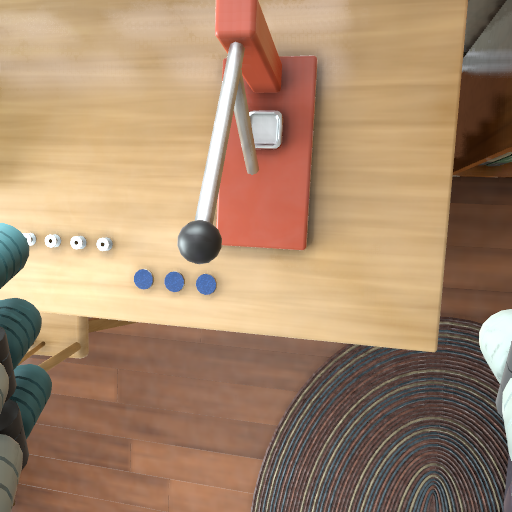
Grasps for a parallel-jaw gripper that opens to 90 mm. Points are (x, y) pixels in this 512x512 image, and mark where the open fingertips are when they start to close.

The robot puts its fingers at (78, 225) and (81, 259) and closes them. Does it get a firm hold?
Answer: Yes

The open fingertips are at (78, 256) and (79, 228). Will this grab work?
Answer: Yes

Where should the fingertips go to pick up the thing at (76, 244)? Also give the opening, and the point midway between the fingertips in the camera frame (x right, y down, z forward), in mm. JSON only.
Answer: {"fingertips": [[78, 229], [81, 255]], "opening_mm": 41, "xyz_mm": [-277, -21, 660]}

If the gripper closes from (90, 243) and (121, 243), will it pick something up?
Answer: Yes

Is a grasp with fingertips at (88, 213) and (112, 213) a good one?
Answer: No

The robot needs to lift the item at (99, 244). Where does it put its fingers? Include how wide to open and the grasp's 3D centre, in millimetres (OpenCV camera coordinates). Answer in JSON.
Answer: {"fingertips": [[93, 244], [118, 244]], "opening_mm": 41, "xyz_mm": [-233, -18, 652]}

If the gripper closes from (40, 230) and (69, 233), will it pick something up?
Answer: No

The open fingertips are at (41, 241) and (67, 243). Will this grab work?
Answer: Yes

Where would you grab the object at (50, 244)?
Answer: [[53, 227], [55, 253]]

